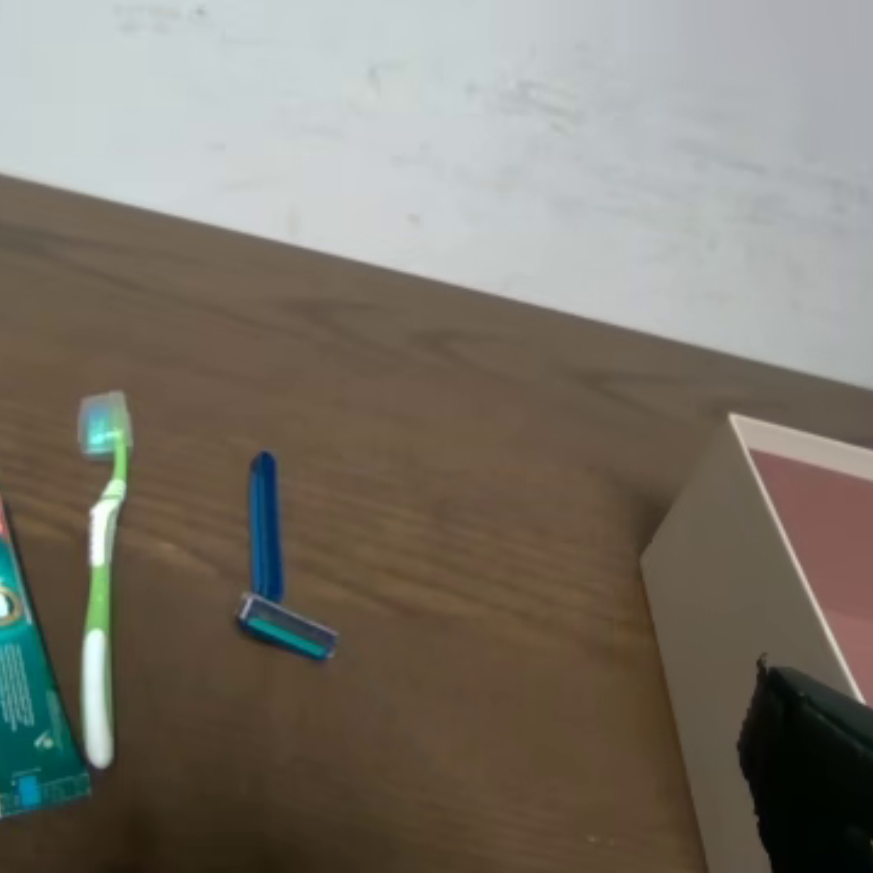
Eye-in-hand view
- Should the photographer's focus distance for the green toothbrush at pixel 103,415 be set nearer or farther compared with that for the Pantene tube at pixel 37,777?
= farther
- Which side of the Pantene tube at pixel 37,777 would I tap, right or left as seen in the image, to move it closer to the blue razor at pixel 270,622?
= left
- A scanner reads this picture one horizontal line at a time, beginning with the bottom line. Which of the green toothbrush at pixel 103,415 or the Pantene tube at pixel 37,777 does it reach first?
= the Pantene tube
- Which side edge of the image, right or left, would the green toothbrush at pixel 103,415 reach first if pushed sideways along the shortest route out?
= left
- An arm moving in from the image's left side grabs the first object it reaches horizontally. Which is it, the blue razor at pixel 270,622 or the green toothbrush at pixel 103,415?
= the green toothbrush
